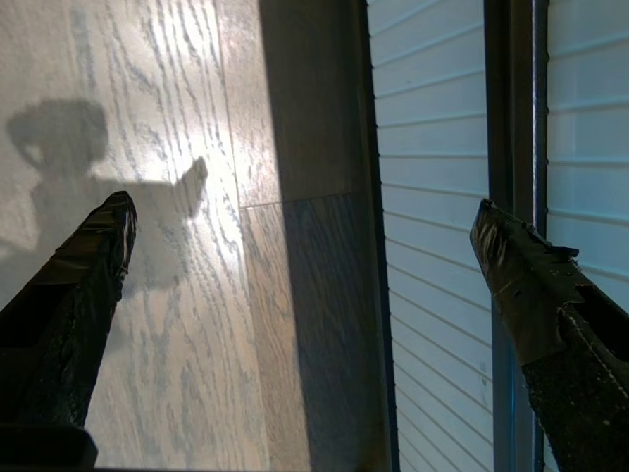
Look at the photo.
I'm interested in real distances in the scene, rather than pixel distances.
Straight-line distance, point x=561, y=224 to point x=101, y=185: 35.1 cm.
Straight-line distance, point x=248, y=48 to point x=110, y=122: 14.3 cm.
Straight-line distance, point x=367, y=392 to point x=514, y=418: 30.7 cm.
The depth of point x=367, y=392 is 53.5 cm.
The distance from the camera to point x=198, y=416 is 46.8 cm.
